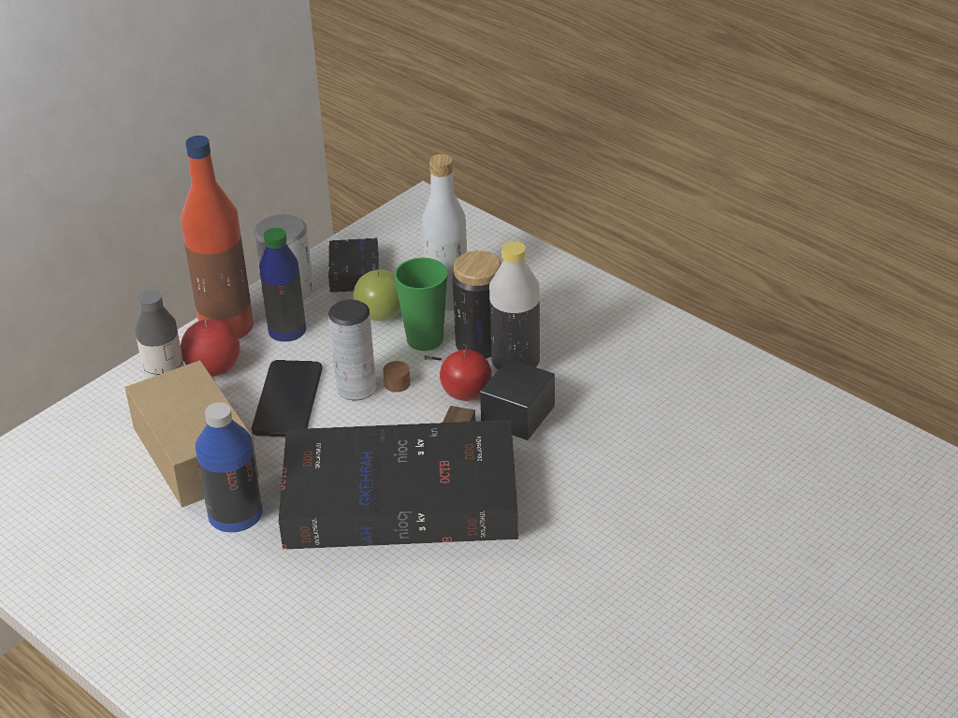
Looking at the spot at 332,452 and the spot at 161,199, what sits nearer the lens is the spot at 332,452.
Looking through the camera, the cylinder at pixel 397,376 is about 2.2 metres away.
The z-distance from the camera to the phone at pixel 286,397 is 2.2 metres.
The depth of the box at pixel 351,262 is 2.4 metres.
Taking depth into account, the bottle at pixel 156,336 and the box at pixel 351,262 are 0.4 metres apart.
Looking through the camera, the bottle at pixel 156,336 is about 2.2 metres away.
